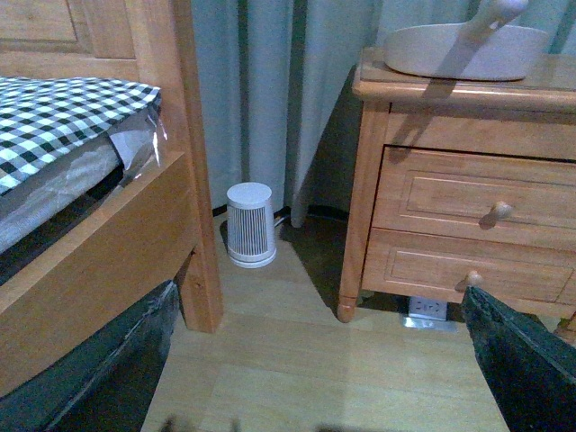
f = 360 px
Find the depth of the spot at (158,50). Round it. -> Around 44 centimetres
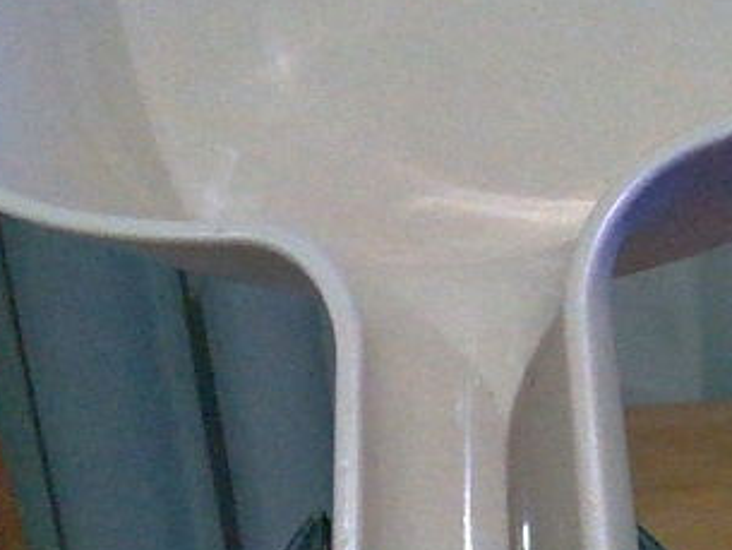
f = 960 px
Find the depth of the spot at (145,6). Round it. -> Around 23 centimetres
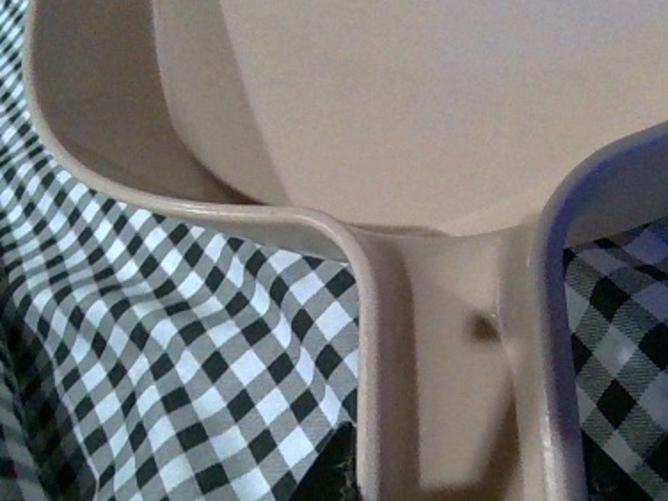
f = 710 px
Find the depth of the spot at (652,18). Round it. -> Around 17 centimetres
